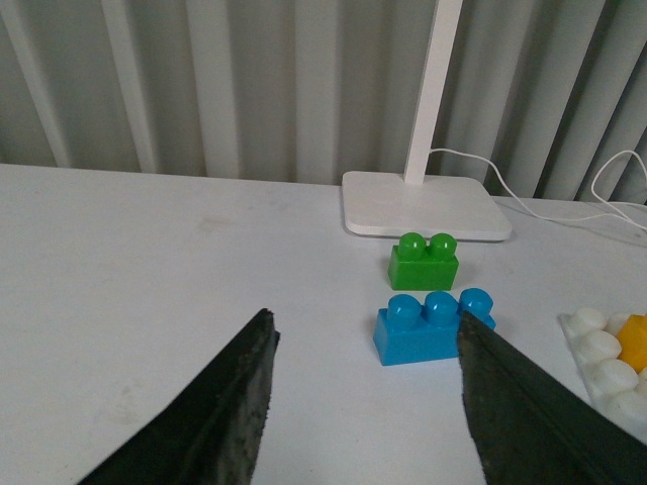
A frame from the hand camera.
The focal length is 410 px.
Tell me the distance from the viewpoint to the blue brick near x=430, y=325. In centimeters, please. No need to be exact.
Maybe 33 centimeters.
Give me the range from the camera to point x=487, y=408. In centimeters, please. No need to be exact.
Its depth is about 8 centimeters.
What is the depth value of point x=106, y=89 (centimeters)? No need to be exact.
Roughly 65 centimeters from the viewpoint.
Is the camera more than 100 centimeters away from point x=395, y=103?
Nope.
